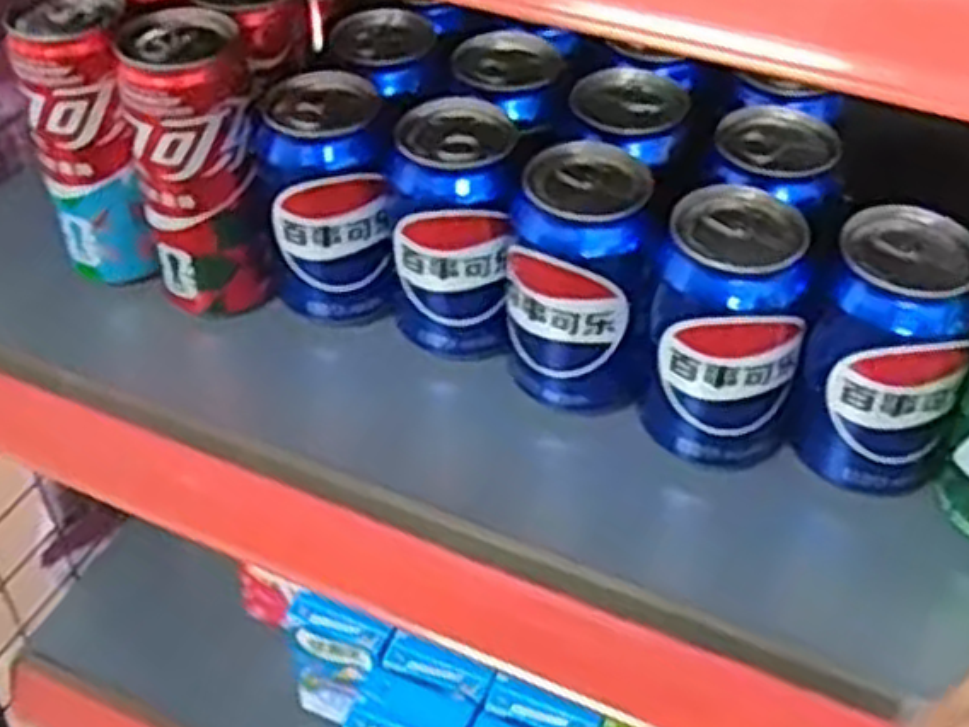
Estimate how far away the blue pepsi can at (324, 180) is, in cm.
55.0
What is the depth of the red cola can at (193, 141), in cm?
54.6
